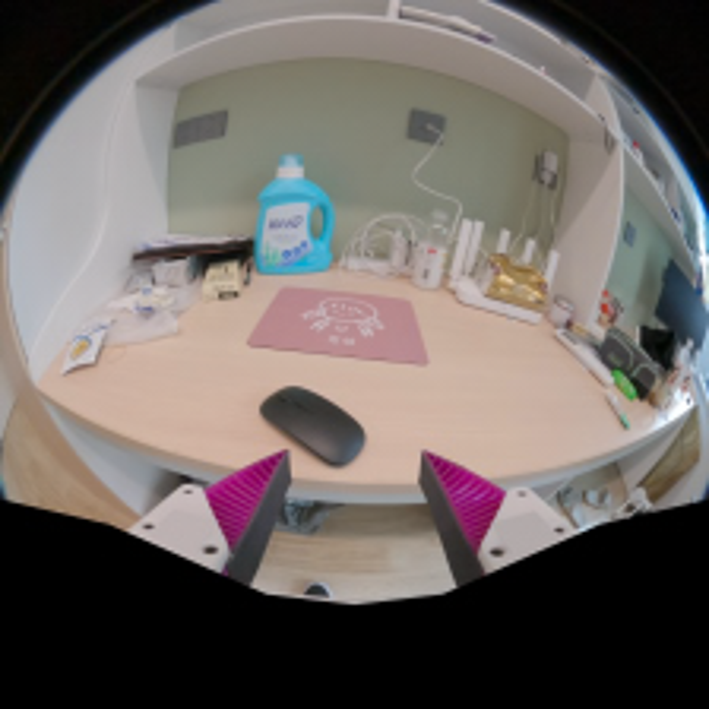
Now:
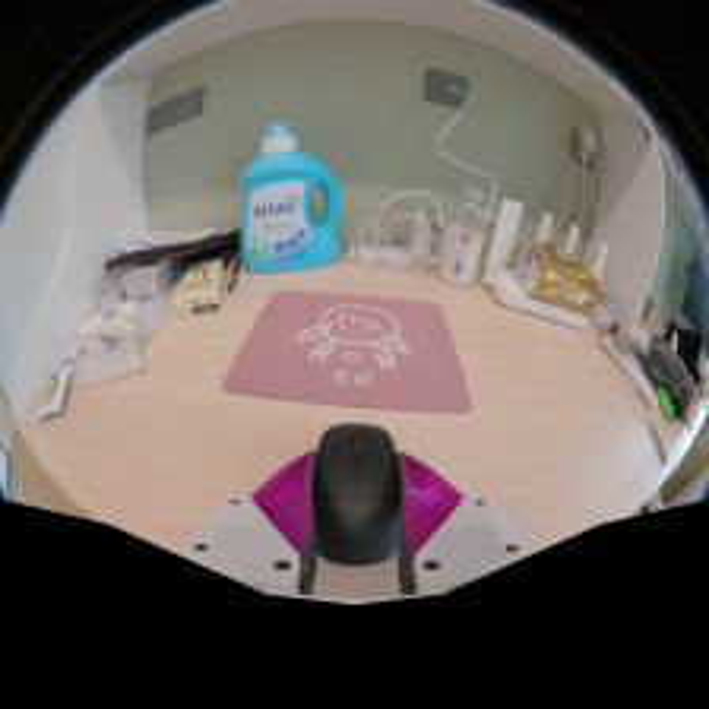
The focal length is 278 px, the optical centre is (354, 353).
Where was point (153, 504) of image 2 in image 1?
[189, 415]
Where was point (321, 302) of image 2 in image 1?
[318, 295]
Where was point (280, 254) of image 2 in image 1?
[286, 260]
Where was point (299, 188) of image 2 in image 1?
[304, 208]
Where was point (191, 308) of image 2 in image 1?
[216, 294]
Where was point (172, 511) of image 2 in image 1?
[206, 418]
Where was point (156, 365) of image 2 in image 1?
[190, 330]
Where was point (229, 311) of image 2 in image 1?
[247, 298]
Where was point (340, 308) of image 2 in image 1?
[333, 299]
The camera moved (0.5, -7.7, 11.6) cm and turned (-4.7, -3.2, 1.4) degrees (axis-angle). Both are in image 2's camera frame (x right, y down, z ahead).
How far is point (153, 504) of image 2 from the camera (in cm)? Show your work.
In image 1: (189, 415)
Lens distortion: too large to triangulate
Depth by eye ~ 15.6 cm
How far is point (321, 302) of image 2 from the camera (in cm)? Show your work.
In image 1: (318, 295)
Lens distortion: small
Without the rotation = (318, 295) rotated by (4.7, 3.2, -1.4) degrees = (331, 272)
Shift in y = 272 - 302 = -30 px
Pixels from centre = 272 - 353 = -81 px
Depth = (focal length * move down - pixels from centre * move ahead) / shift = (278 * (-7.7) - (-81) * 11.6) / (-30) = (-2140.6 - (-939.6)) / (-30) = -1201 / (-30) = 40.0 cm
